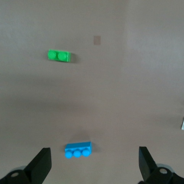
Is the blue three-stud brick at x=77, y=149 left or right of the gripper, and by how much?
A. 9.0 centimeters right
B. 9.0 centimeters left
B
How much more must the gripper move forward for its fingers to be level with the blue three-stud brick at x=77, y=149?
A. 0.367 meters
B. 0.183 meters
A
